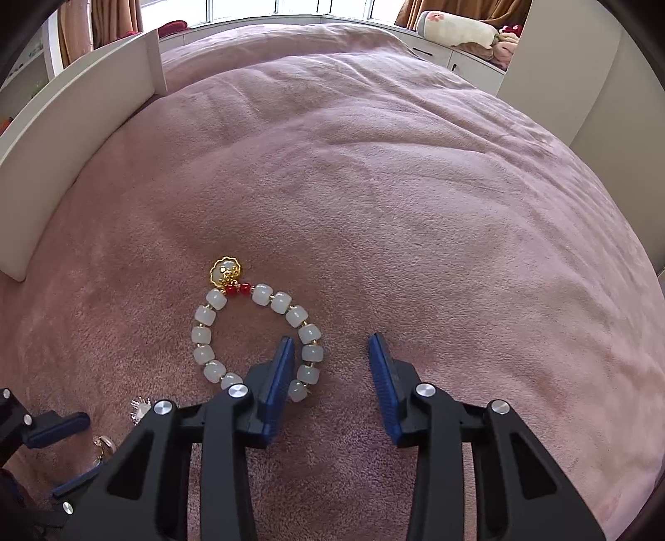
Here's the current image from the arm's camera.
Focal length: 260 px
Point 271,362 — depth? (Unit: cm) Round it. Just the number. 10
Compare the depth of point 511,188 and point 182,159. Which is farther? point 511,188
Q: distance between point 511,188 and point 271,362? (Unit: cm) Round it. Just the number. 25
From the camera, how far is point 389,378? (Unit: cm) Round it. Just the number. 8
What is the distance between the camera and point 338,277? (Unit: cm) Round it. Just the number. 13
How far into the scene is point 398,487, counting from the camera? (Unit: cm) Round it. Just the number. 8
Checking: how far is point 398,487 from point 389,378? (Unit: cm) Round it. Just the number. 6
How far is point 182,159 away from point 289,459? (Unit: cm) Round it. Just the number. 21
